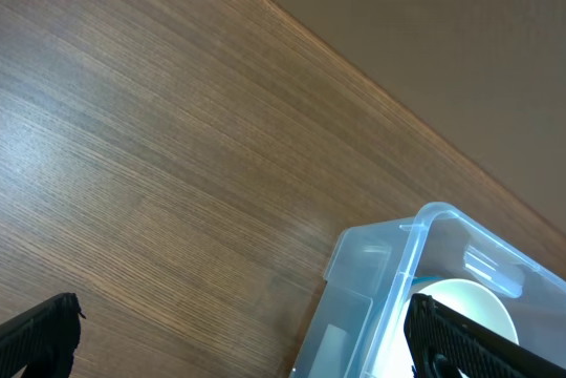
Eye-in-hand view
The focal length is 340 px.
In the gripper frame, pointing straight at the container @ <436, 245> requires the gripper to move down.
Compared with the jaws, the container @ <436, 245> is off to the right.
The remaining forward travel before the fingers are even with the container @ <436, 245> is 8 in.
